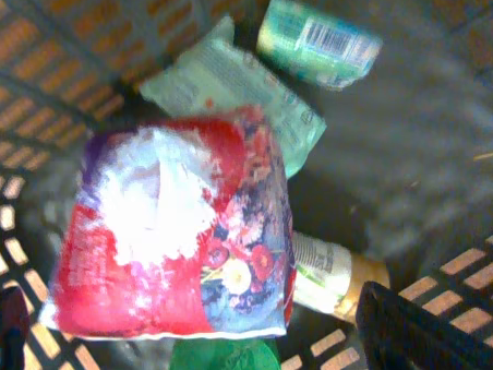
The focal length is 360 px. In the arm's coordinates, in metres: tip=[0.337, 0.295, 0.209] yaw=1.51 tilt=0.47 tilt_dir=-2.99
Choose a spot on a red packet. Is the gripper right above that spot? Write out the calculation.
Red packet: pixel (173, 233)
Where the gripper would land: (209, 252)
Gap right in the picture ≈ -0.018 m
Gap up in the picture ≈ 0.008 m
Picture right, in the arm's axes = (cos(yaw), sin(yaw)) = (cos(1.51), sin(1.51)) = (0.061, 0.998)
Picture up, in the arm's axes = (-sin(yaw), cos(yaw)) = (-0.998, 0.061)
Move = gap right × picture right + gap up × picture up = -0.018 × (0.061, 0.998) + 0.008 × (-0.998, 0.061) = (-0.009, -0.017) m
Goal = tip + move = (0.337, 0.295) + (-0.009, -0.017) = (0.328, 0.278) m
Length of the move = √((-0.009)² + (-0.017)²) = 0.019 m
Lined up (within 0.02 m)? 0.019 < 0.02, so yes
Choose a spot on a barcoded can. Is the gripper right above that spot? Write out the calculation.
Barcoded can: pixel (320, 40)
Where the gripper would land: (209, 252)
Gap right in the picture ≈ 0.065 m
Gap up in the picture ≈ 0.123 m
Picture right, in the arm's axes = (cos(yaw), sin(yaw)) = (cos(1.51), sin(1.51)) = (0.061, 0.998)
Picture up, in the arm's axes = (-sin(yaw), cos(yaw)) = (-0.998, 0.061)
Move = gap right × picture right + gap up × picture up = 0.065 × (0.061, 0.998) + 0.123 × (-0.998, 0.061) = (-0.119, 0.072) m
Goal = tip + move = (0.337, 0.295) + (-0.119, 0.072) = (0.218, 0.367) m
Length of the move = √((-0.119)² + 0.072²) = 0.139 m
Lined up (within 0.02 m)? 0.139 ≥ 0.02, so no
